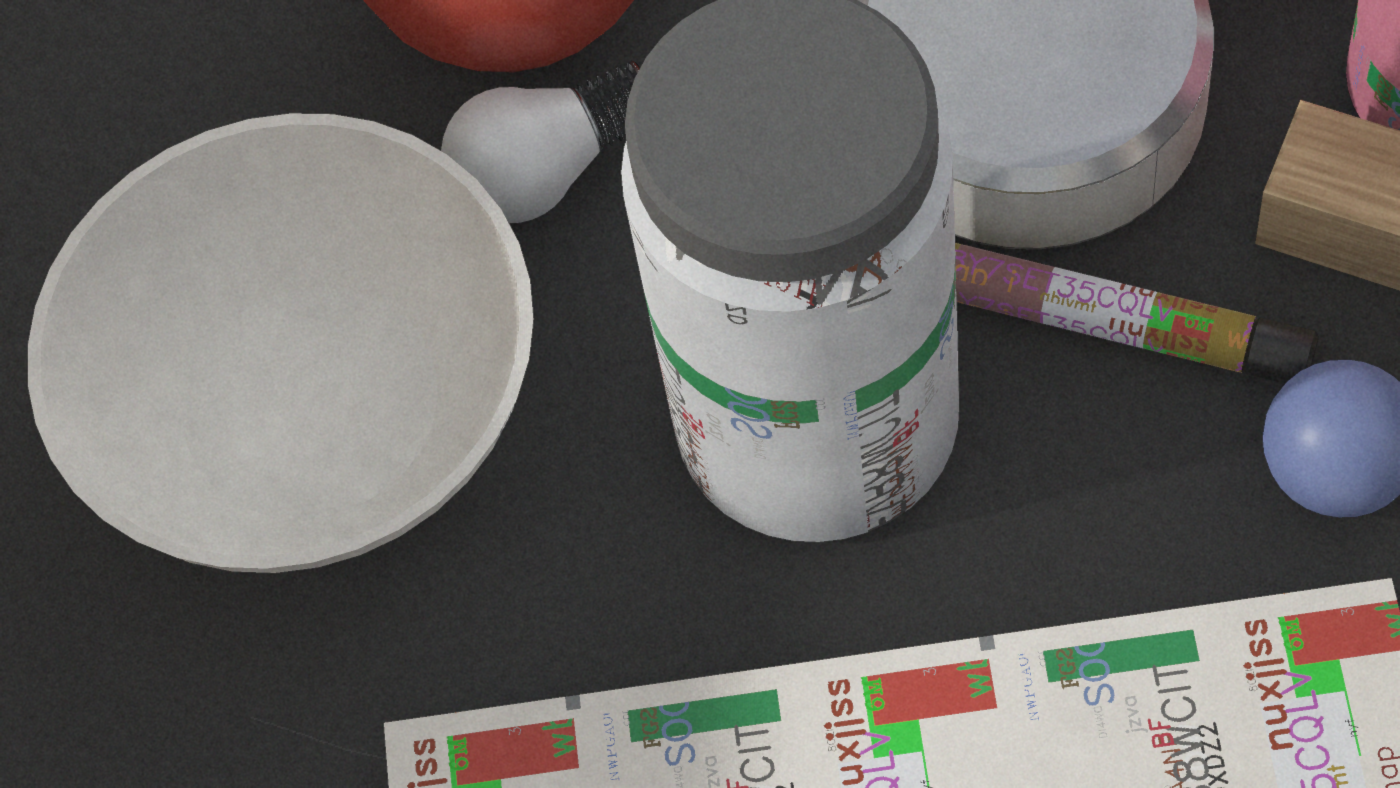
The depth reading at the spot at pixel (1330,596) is 67 cm.
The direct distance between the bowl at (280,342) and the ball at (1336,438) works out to 25 cm.
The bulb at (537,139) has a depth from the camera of 72 cm.
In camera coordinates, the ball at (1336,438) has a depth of 66 cm.
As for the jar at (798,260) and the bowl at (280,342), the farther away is the bowl.
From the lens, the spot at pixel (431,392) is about 72 cm away.
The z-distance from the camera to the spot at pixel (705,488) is 70 cm.
